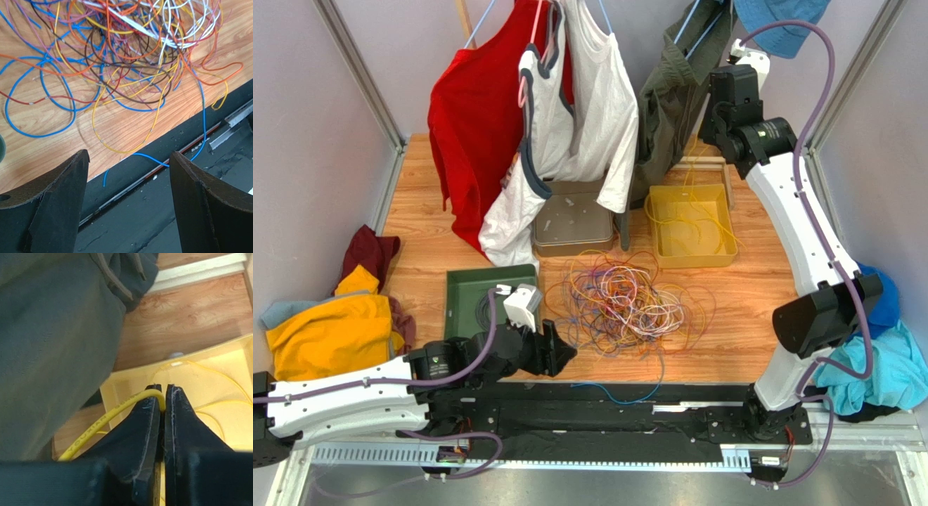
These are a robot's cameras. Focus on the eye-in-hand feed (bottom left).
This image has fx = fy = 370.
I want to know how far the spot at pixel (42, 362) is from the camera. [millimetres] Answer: 229 mm
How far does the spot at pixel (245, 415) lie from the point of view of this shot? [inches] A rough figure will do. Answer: 17 in
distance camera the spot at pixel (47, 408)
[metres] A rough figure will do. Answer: 0.26 m
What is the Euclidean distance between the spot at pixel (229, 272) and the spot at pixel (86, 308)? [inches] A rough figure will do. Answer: 10 in
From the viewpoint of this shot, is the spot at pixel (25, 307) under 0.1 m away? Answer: No
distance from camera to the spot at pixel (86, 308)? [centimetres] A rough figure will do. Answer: 27 cm
